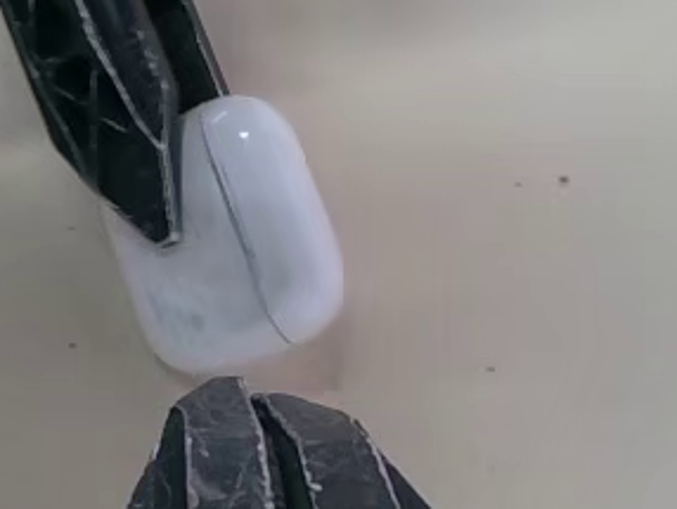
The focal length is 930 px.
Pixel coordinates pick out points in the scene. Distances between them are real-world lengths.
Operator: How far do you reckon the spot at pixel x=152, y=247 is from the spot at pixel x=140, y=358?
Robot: Estimated: 24 mm.
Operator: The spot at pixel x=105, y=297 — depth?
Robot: The depth is 193 mm.
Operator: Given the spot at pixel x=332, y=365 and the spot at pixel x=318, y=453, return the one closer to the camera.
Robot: The nearer one is the spot at pixel x=318, y=453.
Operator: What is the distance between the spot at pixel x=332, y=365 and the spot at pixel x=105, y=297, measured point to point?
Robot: About 51 mm.
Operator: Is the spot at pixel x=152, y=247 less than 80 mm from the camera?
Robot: no
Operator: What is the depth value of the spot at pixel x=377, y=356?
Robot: Somewhere near 200 mm.
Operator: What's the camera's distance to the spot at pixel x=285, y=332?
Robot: 182 mm.
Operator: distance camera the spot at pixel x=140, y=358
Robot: 188 mm or so.
